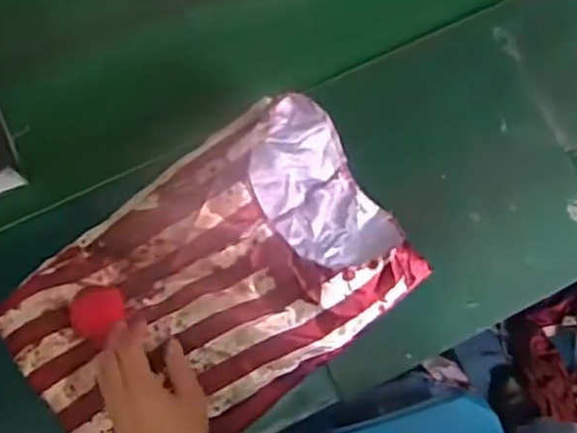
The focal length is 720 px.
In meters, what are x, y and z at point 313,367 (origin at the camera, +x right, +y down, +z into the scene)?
(0.028, 0.165, 0.776)

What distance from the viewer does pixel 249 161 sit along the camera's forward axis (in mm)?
759

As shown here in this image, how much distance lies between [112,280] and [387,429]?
480 mm

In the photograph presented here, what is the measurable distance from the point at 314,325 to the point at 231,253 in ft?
0.383

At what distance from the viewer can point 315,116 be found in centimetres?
78.1

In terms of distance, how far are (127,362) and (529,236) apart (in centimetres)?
49.7

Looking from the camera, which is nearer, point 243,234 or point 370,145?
point 243,234

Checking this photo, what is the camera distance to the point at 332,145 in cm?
78.2

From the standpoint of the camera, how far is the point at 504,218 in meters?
0.870

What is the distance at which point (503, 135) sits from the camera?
88.3 cm

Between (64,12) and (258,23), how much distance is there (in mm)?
260

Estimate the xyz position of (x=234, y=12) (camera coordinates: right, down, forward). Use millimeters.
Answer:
(-74, -280, 1000)

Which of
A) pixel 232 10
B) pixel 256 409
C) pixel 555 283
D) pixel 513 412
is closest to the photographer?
pixel 256 409

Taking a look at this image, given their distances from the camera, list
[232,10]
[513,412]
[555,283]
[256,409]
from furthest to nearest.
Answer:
[513,412], [232,10], [555,283], [256,409]

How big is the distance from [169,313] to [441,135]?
1.461ft

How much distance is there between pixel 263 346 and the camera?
0.737 metres

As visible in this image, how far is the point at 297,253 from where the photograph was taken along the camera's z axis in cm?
77.2

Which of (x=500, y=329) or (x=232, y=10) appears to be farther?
(x=500, y=329)

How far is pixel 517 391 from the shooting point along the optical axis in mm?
1466

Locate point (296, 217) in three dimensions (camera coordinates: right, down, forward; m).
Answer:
(0.009, 0.002, 0.796)

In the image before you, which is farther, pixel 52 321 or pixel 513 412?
pixel 513 412

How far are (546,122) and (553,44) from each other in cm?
16.1

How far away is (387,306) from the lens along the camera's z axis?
30.73 inches
